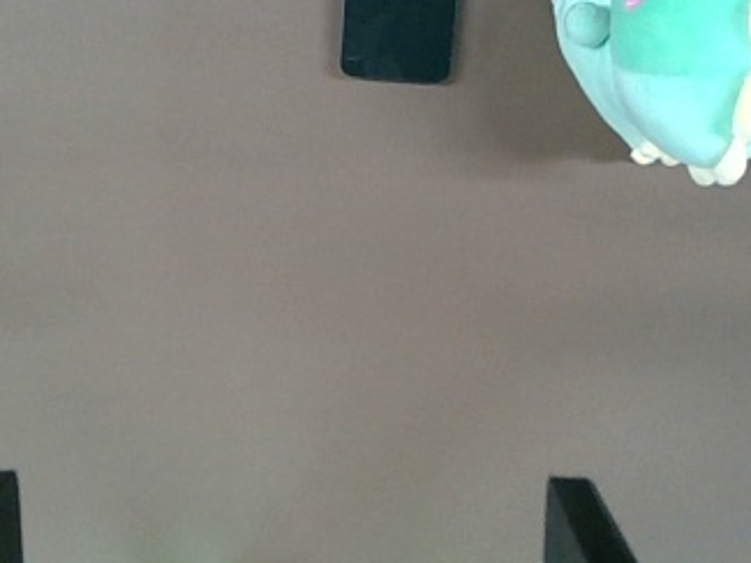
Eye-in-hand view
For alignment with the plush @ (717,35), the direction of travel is right.
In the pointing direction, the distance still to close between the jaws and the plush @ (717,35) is 24.9 cm.
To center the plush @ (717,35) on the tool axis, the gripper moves 17.9 cm to the right and 9.4 cm up.
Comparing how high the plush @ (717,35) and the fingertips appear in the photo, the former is higher.
